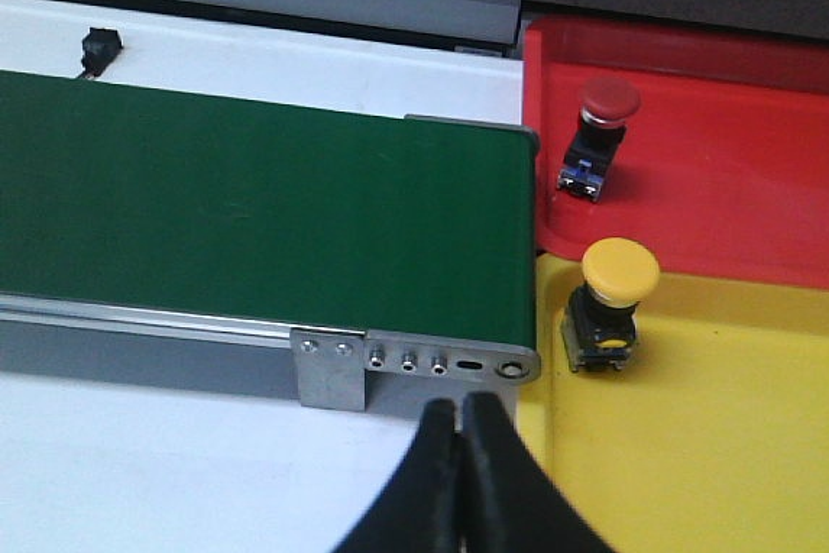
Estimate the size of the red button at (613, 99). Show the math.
Physical size ≈ 3.5 cm
Edge pixels: (582, 99), (640, 99)
Size in the image = 640 − 582 = 58 px
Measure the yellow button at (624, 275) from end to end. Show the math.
Physical size ≈ 3.6 cm
Edge pixels: (603, 241), (640, 300)
Size in the image = √((640 − 603)² + (300 − 241)²) = 70 px
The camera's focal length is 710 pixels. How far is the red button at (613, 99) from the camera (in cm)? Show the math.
Distance = focal length × physical size / size in the image = 710 × 3.5 / 58 = 42.8 cm
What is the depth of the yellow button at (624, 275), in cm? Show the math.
Distance = focal length × physical size / size in the image = 710 × 3.6 / 70 = 36.5 cm
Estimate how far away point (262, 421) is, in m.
0.362
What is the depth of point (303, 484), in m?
0.343
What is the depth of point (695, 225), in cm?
47.4
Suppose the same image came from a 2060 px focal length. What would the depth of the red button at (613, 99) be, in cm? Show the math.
Distance = focal length × physical size / size in the image = 2060 × 3.5 / 58 = 124.3 cm
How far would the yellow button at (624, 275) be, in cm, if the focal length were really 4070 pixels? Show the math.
Distance = focal length × physical size / size in the image = 4070 × 3.6 / 70 = 209.3 cm
